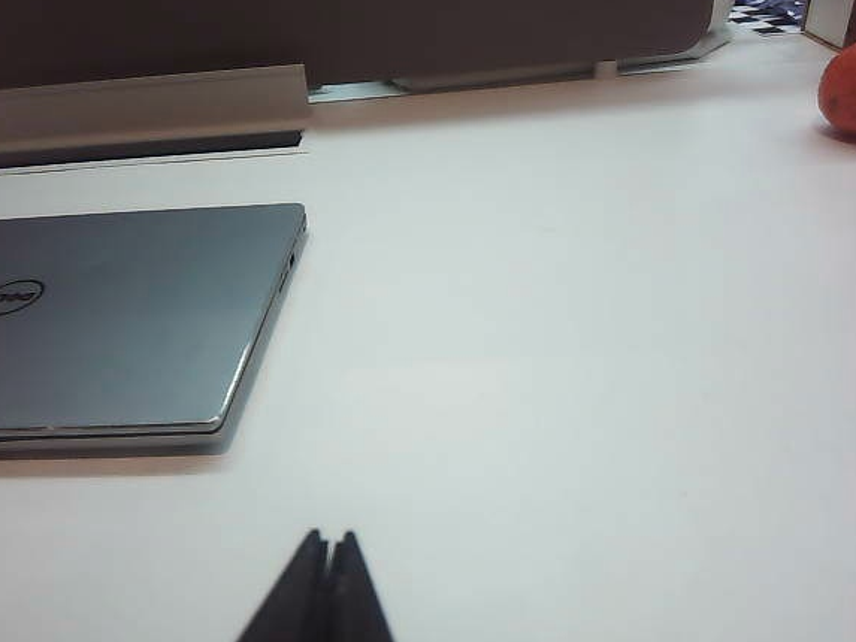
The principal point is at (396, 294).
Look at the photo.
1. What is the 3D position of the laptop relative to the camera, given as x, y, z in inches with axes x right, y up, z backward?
(-6.8, -0.9, -14.5)
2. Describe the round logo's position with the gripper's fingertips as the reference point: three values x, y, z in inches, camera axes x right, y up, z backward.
(-8.9, 1.4, -12.4)
